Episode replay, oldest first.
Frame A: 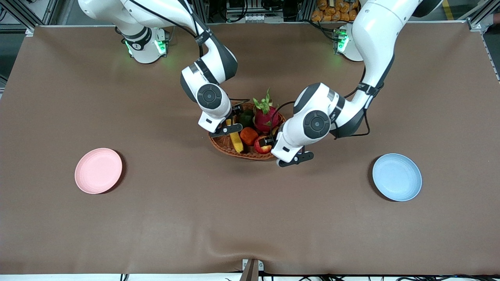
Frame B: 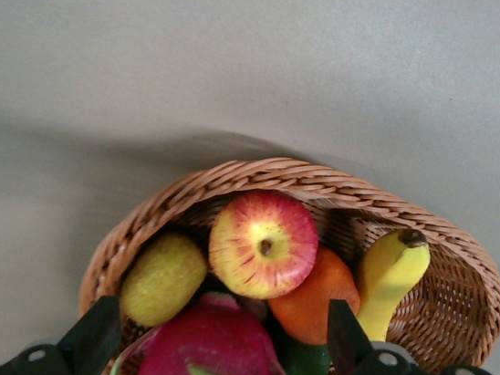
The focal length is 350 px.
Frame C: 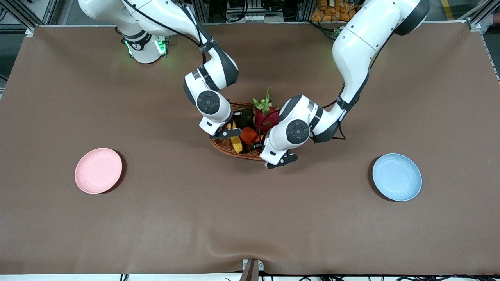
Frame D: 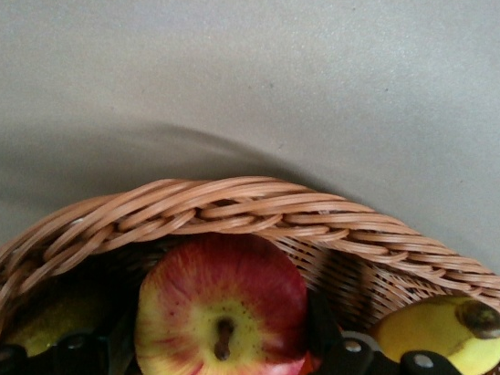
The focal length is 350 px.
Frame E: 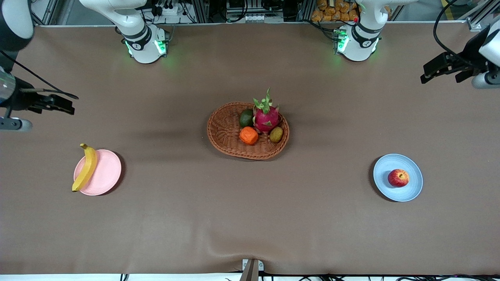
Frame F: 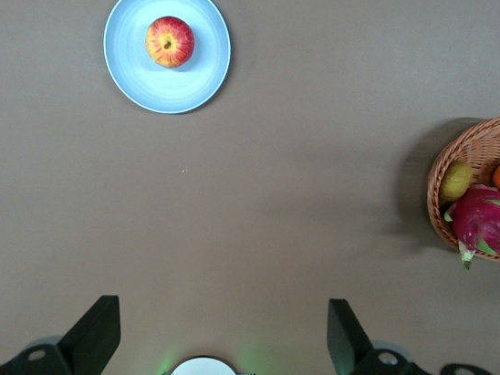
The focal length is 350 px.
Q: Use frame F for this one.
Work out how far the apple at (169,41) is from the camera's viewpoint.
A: 50.7 cm.
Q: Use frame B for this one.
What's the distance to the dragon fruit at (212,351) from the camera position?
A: 22.1 cm.
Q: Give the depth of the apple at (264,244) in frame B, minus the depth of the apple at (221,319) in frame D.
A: 8.9 cm.
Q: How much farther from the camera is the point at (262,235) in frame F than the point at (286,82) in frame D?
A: 49.8 cm.
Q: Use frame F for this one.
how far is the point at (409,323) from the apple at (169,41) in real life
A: 68.8 cm.
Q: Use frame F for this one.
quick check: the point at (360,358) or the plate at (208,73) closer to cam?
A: The point at (360,358).
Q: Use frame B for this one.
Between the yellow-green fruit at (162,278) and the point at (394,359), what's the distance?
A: 15.4 cm.
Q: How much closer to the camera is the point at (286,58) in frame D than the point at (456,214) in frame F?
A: 42.6 cm.
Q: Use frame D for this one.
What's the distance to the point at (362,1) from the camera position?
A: 15.0 cm.
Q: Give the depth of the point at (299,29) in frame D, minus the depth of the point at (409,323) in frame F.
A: -56.5 cm.
